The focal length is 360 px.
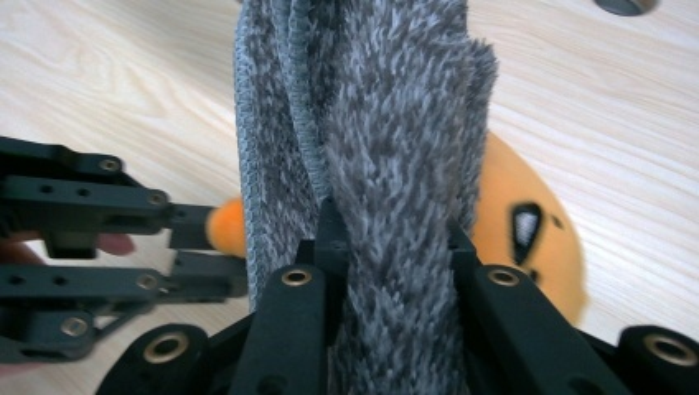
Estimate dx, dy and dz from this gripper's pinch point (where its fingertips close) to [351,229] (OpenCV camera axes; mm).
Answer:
(-8, 1, -34)

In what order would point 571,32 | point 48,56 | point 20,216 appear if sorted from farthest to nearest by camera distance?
1. point 48,56
2. point 571,32
3. point 20,216

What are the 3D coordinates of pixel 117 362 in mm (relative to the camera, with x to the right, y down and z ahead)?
(-36, 26, 55)

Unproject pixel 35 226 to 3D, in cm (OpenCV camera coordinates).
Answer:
(-11.6, 1.1, 13.2)

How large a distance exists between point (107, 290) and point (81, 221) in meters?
0.039

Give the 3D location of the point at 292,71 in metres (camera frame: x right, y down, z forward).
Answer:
(-0.014, -0.032, 0.090)

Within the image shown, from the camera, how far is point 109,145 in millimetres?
267

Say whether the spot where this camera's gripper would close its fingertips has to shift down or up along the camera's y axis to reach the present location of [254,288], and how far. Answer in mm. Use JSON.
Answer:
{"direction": "down", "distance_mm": 21}

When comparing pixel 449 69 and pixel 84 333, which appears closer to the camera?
pixel 449 69

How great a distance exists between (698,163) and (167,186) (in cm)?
34.4

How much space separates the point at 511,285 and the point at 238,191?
20.4cm

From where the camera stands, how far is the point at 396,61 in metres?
0.074

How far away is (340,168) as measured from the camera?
3.16 inches

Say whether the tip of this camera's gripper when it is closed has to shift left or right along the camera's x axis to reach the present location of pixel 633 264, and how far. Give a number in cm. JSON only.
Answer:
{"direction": "right", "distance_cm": 15.1}

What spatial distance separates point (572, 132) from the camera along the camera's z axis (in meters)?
0.237

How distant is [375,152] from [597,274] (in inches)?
7.50

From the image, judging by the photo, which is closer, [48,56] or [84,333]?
[84,333]

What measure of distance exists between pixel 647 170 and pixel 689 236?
44 mm

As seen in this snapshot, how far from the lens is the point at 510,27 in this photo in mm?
281

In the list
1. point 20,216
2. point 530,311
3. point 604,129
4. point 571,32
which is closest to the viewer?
point 530,311

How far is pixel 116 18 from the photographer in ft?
1.071

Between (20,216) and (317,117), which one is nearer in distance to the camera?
(317,117)

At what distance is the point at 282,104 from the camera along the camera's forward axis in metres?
0.101

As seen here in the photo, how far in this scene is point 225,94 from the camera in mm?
278

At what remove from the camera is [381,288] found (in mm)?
70

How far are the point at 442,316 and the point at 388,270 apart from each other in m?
0.014

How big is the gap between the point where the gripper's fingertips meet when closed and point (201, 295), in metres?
0.069
